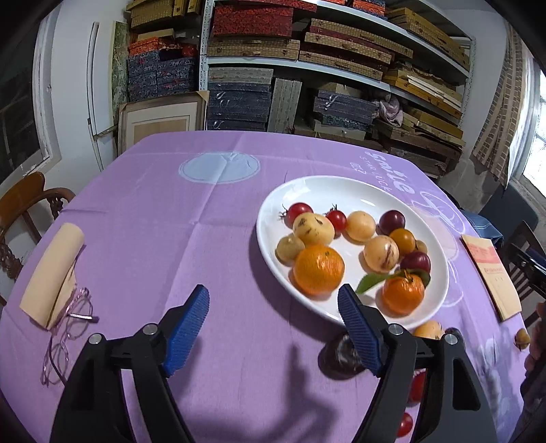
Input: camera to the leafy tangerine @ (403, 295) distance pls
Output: 0.166 m
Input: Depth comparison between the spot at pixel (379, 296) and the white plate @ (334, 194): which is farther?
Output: the white plate @ (334, 194)
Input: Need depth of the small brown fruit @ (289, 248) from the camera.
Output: 0.207 m
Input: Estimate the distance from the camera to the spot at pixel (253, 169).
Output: 0.398 m
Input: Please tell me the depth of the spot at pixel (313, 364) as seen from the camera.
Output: 0.153 m
